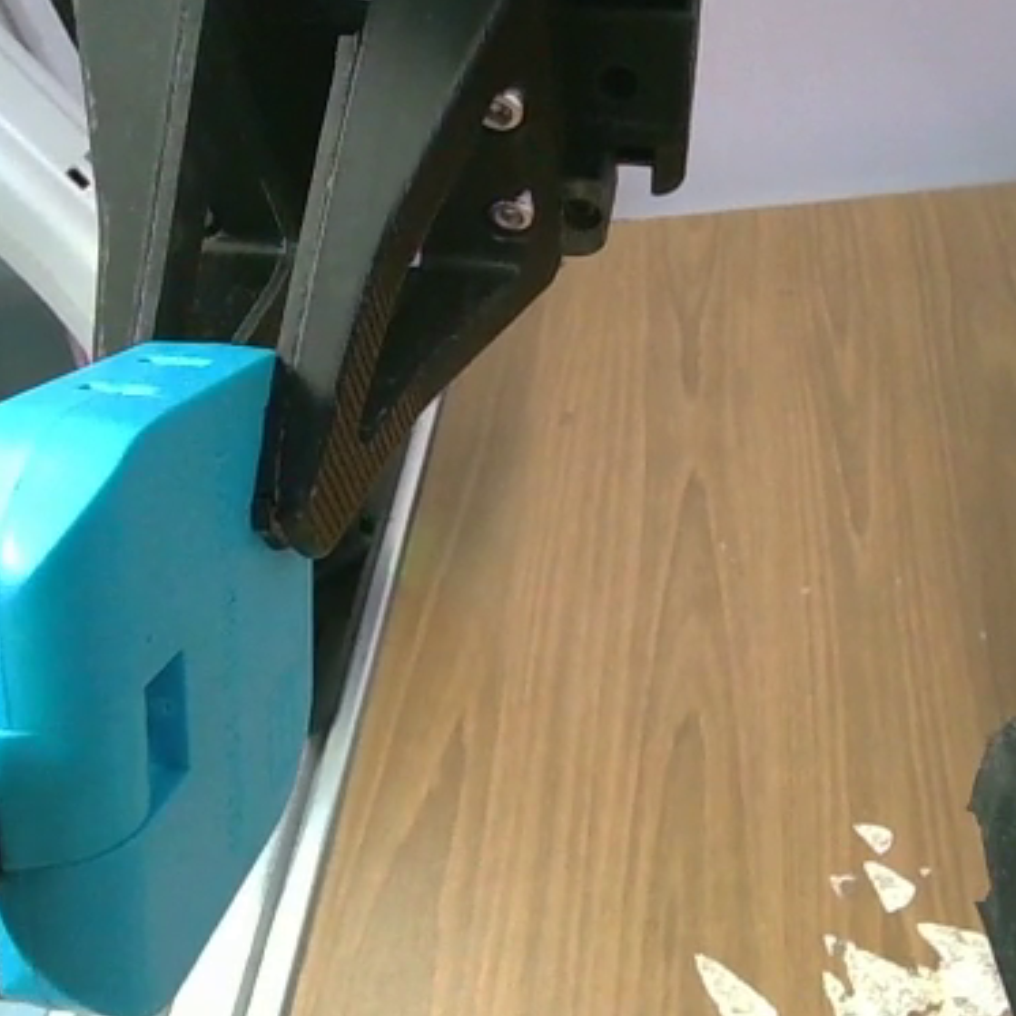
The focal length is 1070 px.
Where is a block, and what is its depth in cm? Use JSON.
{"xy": [118, 682], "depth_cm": 9.6}
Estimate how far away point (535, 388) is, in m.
0.560
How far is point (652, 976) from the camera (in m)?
0.346
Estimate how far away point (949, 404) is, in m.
0.486
